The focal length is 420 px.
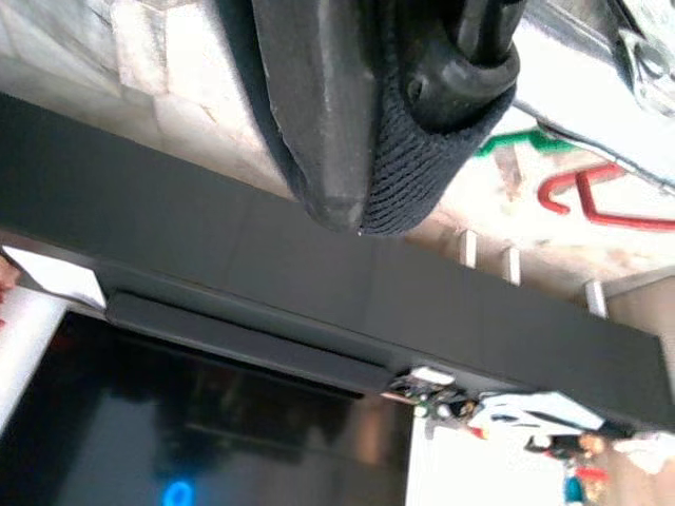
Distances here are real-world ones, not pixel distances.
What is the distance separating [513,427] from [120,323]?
1.207 meters

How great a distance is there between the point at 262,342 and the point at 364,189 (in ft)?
3.369

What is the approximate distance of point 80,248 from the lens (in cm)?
88.7

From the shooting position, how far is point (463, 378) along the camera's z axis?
3.816 feet

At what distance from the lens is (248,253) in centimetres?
101.6

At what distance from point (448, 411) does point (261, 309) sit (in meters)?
0.790

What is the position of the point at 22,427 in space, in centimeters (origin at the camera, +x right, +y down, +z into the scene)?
(-69.1, 37.9, 93.2)

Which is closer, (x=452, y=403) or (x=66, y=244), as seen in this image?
(x=66, y=244)

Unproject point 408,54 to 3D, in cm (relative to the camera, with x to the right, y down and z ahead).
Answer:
(1.2, -3.3, 7.0)

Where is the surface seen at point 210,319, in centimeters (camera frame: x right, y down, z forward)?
(-30.9, 15.6, 104.2)

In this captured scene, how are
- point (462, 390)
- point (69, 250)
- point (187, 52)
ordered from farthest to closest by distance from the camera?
point (462, 390)
point (187, 52)
point (69, 250)

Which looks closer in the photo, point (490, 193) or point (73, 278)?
point (73, 278)

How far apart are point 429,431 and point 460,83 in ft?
4.859

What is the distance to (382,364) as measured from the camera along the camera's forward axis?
115.3 centimetres

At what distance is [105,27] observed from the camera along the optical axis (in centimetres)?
102.8

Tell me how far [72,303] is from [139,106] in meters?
0.582

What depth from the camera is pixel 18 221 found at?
34.22 inches

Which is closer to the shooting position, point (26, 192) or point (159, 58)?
point (26, 192)

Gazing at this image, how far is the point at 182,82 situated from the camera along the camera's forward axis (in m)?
1.130

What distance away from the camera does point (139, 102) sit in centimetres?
121.4

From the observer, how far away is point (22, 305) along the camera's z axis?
112.2 centimetres

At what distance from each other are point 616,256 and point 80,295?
5.516 feet

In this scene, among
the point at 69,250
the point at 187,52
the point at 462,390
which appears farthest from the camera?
the point at 462,390
